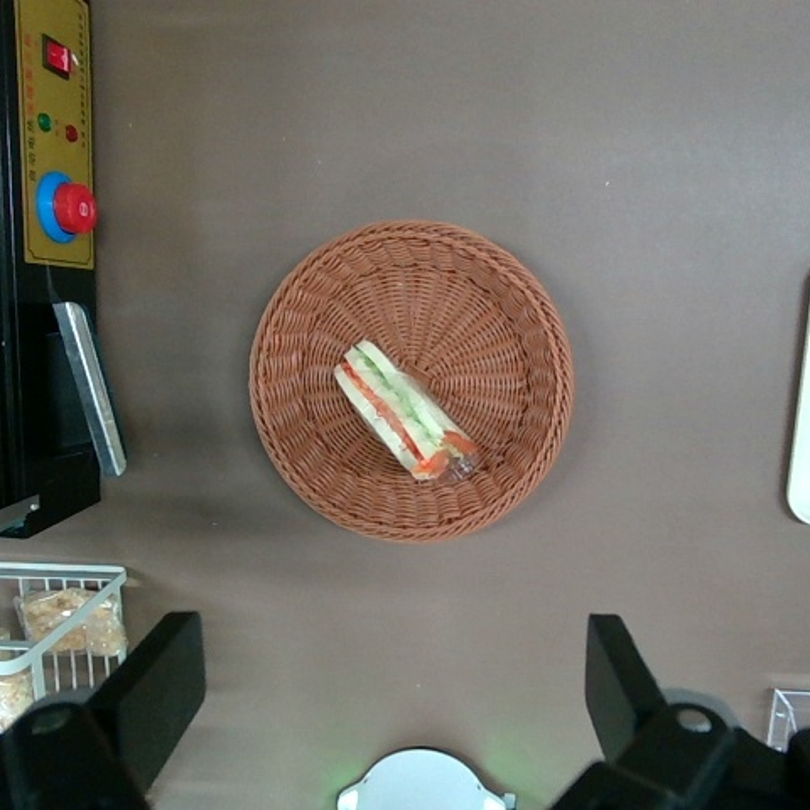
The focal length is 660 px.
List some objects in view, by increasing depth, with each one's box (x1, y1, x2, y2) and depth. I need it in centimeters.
wrapped sandwich: [334, 341, 479, 481], 54.1 cm
brown wicker basket: [250, 221, 574, 542], 61.8 cm
packaged bread: [17, 587, 127, 656], 67.0 cm

